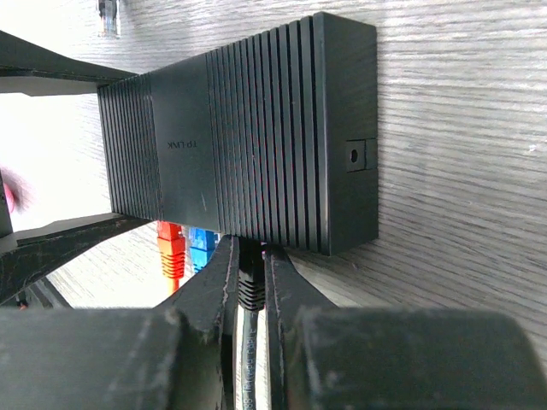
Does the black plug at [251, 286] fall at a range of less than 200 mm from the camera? Yes
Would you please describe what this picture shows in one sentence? A gripper's dark fingers reach towards a ridged network switch on a wood-grain surface, with several cables plugged into its side.
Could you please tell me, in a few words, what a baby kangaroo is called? A joey
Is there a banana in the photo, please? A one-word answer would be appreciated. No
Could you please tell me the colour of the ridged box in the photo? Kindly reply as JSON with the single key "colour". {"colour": "black"}
